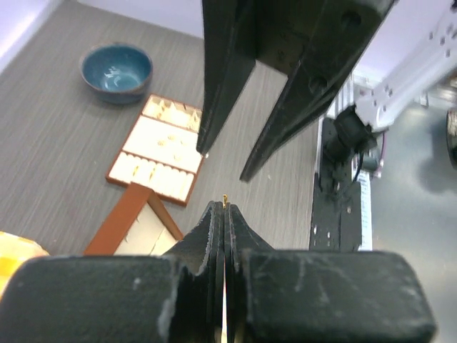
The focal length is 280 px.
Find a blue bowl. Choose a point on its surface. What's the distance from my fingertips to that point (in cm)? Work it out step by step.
Where the fingertips would meet: at (222, 207), depth ≈ 14.9 cm
Blue bowl: at (116, 69), depth ≈ 61.2 cm
Ahead = object depth - fingertip depth = 61.2 - 14.9 = 46.3 cm
Right of the fingertips ≈ -24.4 cm
Down from the fingertips ≈ -24.5 cm
Total distance = √(ahead² + right² + down²) = √(46.3² + (-24.4)² + (-24.5)²) = 57.8 cm
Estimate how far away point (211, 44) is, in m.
0.148
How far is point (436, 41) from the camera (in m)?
0.378
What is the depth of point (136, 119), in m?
0.568
